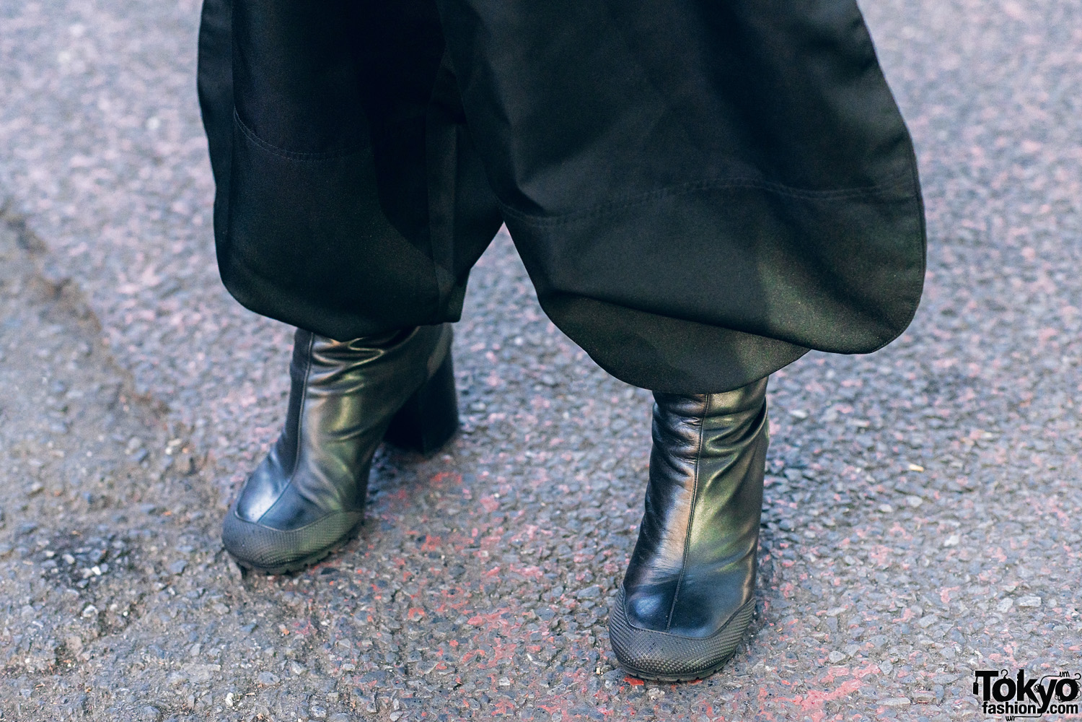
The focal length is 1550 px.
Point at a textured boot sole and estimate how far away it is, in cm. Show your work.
Location: (286, 542)
Endpoints: (225, 549), (356, 535)
Apparent size = sqrt((356 - 225)^2 + (549 - 535)^2) = 132 px
Real size ≈ 10.2 cm
Distance from the camera = focal length * real size / apparent size = 1550 * 10.2 / 132 = 119.8 cm
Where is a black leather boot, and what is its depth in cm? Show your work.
Location: (696, 537)
Endpoints: (666, 680), (726, 392)
Apparent size = sqrt((726 - 666)^2 + (680 - 392)^2) = 294 px
Real size ≈ 21.2 cm
Distance from the camera = focal length * real size / apparent size = 1550 * 21.2 / 294 = 111.8 cm
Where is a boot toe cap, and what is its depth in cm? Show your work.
Location: (674, 646)
Endpoints: (612, 648), (739, 643)
Apparent size = sqrt((739 - 612)^2 + (648 - 643)^2) = 127 px
Real size ≈ 8.9 cm
Distance from the camera = focal length * real size / apparent size = 1550 * 8.9 / 127 = 108.6 cm
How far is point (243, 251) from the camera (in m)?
1.080
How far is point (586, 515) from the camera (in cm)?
125.9
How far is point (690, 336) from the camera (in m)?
1.007
